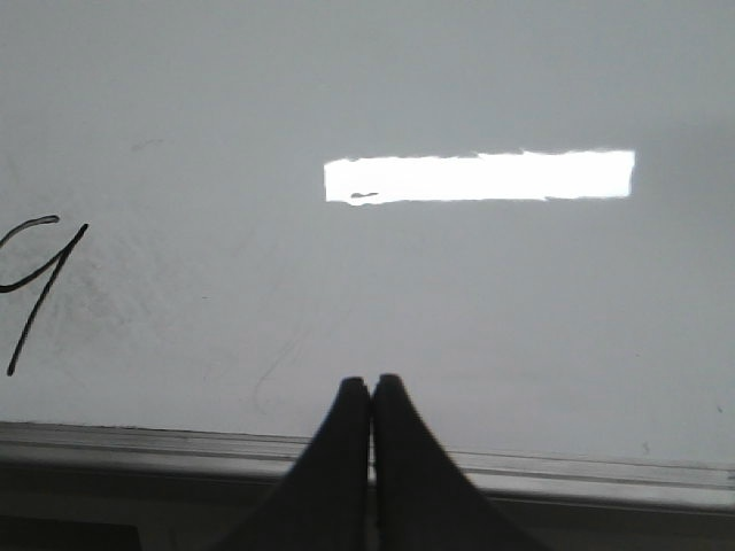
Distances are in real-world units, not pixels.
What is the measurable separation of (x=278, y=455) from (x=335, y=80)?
0.701 feet

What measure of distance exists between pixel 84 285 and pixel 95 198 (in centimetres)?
5.3

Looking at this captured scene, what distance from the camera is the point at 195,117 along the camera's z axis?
1.120 feet

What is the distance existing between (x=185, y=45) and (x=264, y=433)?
0.802ft

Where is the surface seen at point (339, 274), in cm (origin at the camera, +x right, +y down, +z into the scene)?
(-1.8, 0.6, 29.9)

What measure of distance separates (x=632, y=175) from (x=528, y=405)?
13.3 cm

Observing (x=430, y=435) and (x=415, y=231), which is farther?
(x=415, y=231)

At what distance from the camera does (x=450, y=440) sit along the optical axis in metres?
0.266

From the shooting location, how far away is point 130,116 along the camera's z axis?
1.137 feet

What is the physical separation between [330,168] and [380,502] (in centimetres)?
25.3

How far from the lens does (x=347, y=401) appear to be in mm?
102

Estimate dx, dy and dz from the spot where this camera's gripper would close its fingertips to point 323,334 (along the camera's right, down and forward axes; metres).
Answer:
(-0.026, 0.005, 0.172)

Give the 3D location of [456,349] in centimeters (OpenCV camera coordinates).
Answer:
(4.2, 4.3, 27.9)

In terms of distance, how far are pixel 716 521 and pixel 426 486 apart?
22.9 cm

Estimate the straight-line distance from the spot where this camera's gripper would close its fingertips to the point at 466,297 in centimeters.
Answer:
17.6

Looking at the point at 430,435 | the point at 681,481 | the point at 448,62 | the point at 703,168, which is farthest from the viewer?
the point at 448,62

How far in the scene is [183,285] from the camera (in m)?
0.308

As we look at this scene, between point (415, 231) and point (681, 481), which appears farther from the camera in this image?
point (415, 231)

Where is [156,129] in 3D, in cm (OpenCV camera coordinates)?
(-13.0, -8.1, 34.2)

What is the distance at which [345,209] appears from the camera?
31.1 centimetres

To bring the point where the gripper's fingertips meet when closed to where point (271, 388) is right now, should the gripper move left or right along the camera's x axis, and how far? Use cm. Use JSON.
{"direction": "left", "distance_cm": 5.1}

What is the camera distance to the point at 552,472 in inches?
9.98

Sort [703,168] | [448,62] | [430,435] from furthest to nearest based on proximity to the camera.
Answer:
[448,62]
[703,168]
[430,435]

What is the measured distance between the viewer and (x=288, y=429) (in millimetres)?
276

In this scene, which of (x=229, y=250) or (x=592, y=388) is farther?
(x=229, y=250)

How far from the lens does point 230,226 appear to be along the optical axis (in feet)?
1.037

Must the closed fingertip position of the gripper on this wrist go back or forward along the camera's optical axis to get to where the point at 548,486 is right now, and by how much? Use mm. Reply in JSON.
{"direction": "forward", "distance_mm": 131}
